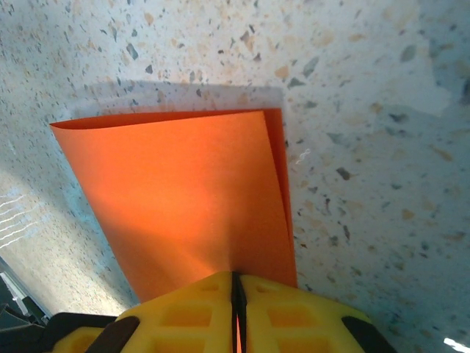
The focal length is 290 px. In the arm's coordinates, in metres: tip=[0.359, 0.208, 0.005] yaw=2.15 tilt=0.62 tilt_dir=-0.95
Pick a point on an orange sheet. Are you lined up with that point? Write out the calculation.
Orange sheet: at (186, 189)
Going straight down, the gripper lands at: (240, 286)
Error right in the picture ≈ -0.015 m
Error up in the picture ≈ 0.034 m
Picture right, in the arm's axes = (cos(yaw), sin(yaw)) = (cos(2.15), sin(2.15)) = (-0.547, 0.837)
Picture up, in the arm's axes = (-sin(yaw), cos(yaw)) = (-0.837, -0.547)
Move = error right × picture right + error up × picture up = -0.015 × (-0.547, 0.837) + 0.034 × (-0.837, -0.547) = (-0.020, -0.031) m
New position = tip + move = (0.359, 0.208) + (-0.020, -0.031) = (0.339, 0.177) m
Distance to move = √((-0.020)² + (-0.031)²) = 0.037 m
Lined up (within 0.02 m)? 0.037 ≥ 0.02, so no
